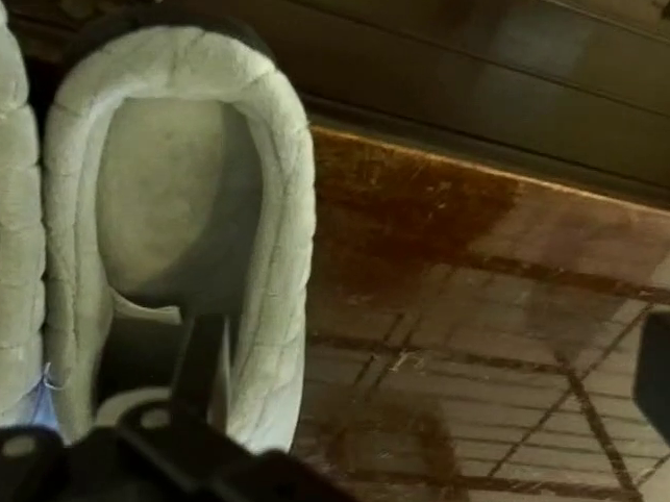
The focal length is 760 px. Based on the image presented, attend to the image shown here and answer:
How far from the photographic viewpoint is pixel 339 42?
370mm

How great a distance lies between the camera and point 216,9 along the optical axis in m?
0.338

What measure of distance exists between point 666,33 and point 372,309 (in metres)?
0.471

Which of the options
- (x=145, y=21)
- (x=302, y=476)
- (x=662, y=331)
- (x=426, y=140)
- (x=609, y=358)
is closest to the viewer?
(x=302, y=476)

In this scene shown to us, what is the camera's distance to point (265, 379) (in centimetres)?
26.7

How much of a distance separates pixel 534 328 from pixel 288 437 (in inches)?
5.85

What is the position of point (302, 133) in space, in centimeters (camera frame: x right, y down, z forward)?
(-1.0, -3.6, 23.3)

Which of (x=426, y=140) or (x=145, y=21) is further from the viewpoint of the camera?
(x=426, y=140)

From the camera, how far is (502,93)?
0.403 meters

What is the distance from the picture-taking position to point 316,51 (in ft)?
1.143

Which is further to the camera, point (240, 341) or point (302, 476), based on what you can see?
point (240, 341)

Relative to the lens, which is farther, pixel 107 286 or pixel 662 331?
pixel 107 286

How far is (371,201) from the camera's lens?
0.309m

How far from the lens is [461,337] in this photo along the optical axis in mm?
384

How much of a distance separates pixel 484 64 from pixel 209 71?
0.823 ft

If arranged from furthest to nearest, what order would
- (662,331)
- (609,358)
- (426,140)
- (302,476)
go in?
(609,358), (426,140), (662,331), (302,476)

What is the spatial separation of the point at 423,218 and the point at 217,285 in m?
0.092

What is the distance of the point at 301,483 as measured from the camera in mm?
92

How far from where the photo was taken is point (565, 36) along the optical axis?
0.545 metres

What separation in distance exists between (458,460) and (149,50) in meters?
0.341

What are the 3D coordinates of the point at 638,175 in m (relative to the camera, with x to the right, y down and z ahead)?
(0.147, -0.037, 0.381)

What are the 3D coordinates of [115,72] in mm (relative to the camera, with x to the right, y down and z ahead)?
(-61, -50, 209)

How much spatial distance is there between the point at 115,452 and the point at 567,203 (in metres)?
0.261
